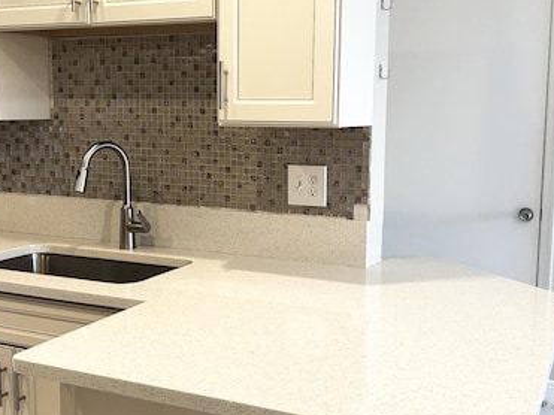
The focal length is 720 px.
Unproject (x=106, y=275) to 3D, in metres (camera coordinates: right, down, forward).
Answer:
(-0.60, 0.24, 2.54)

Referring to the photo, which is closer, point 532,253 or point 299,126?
point 299,126

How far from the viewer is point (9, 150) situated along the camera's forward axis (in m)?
2.86

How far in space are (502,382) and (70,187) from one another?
190 cm

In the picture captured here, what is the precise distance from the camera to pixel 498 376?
1.36 meters

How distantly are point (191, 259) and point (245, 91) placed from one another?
2.07 feet

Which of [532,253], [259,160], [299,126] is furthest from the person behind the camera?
[532,253]

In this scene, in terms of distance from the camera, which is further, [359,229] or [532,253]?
[532,253]

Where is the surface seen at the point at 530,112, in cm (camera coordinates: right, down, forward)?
(114, -42, 327)

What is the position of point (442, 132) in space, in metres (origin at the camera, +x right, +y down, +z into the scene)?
(0.78, -0.36, 3.44)

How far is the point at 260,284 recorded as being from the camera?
2.05 meters

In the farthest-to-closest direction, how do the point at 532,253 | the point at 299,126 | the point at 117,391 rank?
the point at 532,253 → the point at 299,126 → the point at 117,391

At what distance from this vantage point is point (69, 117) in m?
2.74

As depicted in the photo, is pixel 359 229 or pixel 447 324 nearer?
pixel 447 324

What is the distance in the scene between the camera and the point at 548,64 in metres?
3.21

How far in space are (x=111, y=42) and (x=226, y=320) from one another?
1.36 m

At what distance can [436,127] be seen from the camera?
3.45 metres

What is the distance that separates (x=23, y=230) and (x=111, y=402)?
4.85 feet

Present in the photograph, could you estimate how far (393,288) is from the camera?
2028 millimetres

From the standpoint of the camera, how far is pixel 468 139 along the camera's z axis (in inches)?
134

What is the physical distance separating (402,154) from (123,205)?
5.01 ft

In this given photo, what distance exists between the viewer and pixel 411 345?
153 cm

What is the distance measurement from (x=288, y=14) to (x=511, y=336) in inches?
39.4
